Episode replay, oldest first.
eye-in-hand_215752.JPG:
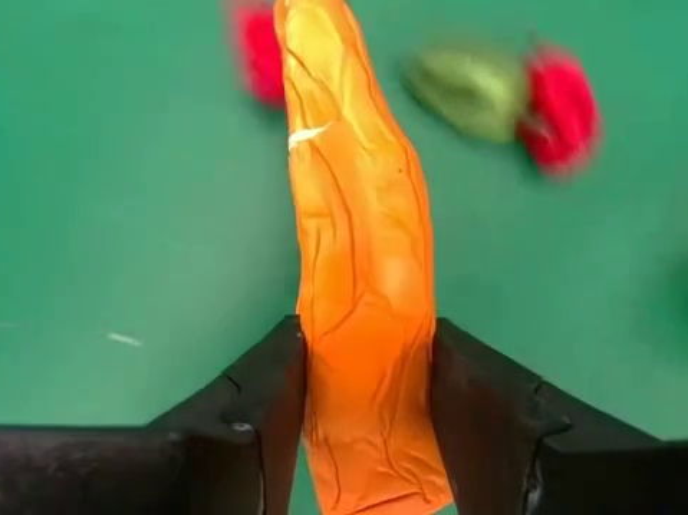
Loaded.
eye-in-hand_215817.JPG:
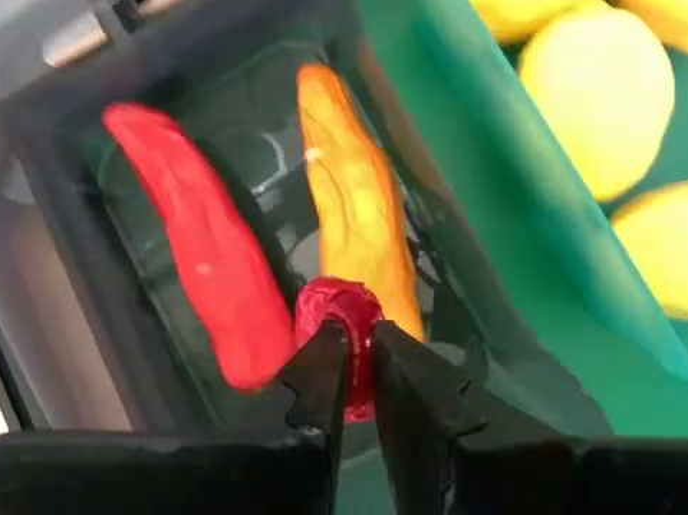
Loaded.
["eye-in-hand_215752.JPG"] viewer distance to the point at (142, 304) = 15.3 cm
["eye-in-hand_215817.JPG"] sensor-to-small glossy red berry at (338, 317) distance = 10.8 cm
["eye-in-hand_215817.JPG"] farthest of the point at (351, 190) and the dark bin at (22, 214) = the dark bin at (22, 214)
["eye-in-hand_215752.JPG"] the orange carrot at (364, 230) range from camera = 9.6 cm
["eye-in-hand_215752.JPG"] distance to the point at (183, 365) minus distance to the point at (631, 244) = -2.8 cm
